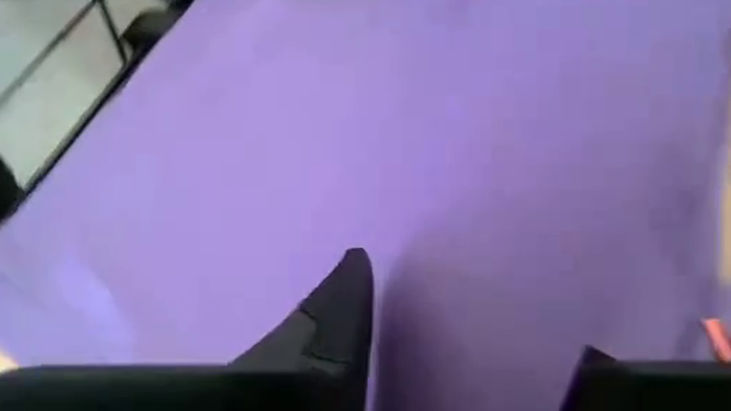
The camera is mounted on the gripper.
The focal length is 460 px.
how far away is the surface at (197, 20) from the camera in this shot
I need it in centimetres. It's 29.1 cm away.
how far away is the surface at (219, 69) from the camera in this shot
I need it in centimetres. It's 25.8 cm away.
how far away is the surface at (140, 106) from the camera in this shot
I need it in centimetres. It's 25.9 cm away.
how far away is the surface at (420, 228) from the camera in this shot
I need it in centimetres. It's 16.6 cm away.
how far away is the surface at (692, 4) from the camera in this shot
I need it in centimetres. It's 18.7 cm away.
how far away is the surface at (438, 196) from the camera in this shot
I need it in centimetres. It's 17.1 cm away.
